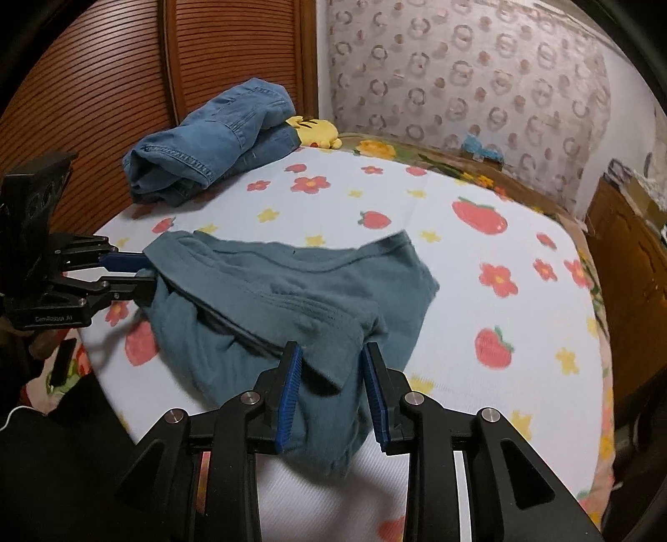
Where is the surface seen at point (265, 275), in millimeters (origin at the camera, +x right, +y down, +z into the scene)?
(-49, -8, 195)

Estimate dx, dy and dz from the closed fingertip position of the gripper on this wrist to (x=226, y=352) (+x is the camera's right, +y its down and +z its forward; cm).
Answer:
(-6.6, 0.5, 2.3)

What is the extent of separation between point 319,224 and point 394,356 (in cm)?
17.0

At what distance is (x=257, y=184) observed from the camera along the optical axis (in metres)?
0.349

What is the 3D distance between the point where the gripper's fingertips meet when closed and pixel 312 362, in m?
0.012

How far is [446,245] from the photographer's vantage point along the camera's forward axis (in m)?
0.254

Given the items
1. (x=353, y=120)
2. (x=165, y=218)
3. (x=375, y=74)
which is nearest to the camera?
(x=165, y=218)

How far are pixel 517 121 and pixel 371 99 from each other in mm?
1113

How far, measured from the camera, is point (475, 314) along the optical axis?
0.635ft

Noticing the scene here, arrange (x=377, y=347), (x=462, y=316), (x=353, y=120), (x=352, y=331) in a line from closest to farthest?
(x=377, y=347) → (x=352, y=331) → (x=462, y=316) → (x=353, y=120)

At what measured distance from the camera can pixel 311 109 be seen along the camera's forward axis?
4.288 feet

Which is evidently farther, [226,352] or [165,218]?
[165,218]

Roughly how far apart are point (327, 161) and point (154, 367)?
1.263 feet

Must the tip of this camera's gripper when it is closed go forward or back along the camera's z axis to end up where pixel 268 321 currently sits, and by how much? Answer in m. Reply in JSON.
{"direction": "forward", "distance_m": 0.022}

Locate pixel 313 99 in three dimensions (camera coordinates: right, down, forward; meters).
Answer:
(-0.107, -1.170, 1.342)

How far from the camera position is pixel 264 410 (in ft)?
0.245

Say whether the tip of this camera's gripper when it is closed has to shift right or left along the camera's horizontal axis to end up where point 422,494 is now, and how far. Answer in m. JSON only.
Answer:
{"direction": "right", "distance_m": 0.019}

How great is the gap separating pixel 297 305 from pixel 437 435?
0.364 ft

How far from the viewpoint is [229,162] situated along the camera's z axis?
0.304 m

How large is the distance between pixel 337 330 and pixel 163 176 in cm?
32.5

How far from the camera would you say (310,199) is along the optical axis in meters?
0.316

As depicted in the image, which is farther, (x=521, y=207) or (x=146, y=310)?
(x=521, y=207)

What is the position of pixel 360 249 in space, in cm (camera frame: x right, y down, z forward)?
(2.5, -3.2, 22.5)

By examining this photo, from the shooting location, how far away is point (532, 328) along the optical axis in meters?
0.179

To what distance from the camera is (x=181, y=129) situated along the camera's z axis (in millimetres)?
279

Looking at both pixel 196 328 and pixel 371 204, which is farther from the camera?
pixel 371 204

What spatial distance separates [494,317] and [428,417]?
165 millimetres
